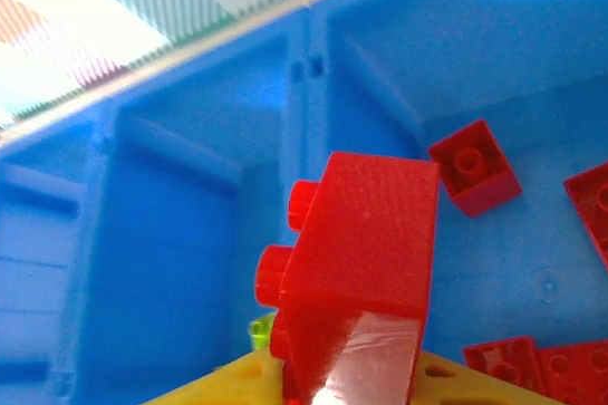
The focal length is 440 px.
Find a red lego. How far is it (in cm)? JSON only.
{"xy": [476, 173], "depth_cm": 21.7}
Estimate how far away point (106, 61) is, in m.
0.522
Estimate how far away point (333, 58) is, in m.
0.194
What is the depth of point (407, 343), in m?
0.061
